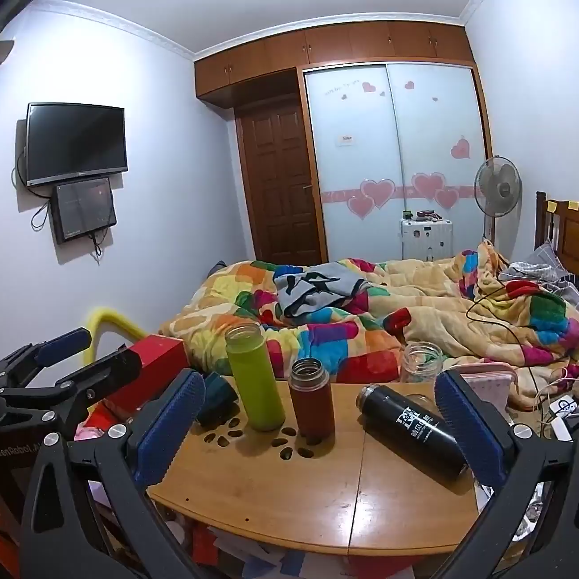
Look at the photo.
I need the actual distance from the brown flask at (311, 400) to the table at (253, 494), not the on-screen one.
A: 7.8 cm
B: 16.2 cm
B: 16.2 cm
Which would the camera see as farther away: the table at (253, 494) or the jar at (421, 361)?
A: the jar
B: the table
A: the jar
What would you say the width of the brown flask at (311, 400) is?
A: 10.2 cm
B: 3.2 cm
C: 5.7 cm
C: 5.7 cm
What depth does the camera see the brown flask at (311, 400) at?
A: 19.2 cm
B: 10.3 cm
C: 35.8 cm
C: 35.8 cm
